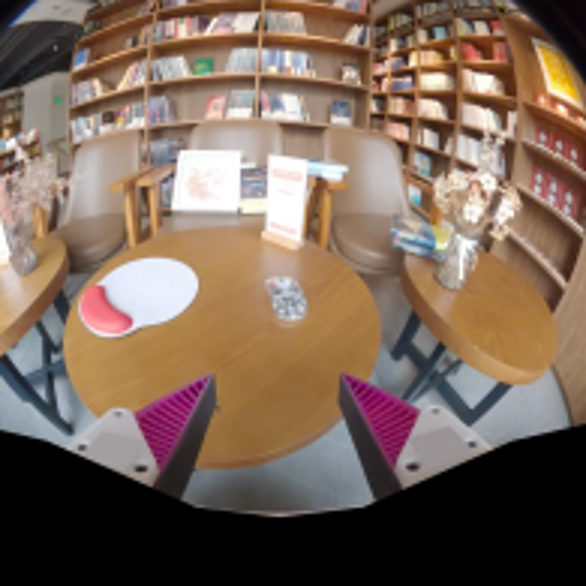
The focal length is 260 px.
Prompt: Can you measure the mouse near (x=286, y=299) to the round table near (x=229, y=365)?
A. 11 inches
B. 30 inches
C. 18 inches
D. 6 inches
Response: D.

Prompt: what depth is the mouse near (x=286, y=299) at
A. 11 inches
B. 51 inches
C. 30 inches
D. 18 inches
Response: D.

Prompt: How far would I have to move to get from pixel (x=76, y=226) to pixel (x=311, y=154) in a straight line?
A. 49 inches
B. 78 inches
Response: B.

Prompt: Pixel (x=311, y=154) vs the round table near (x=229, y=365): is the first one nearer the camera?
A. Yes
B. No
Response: B.

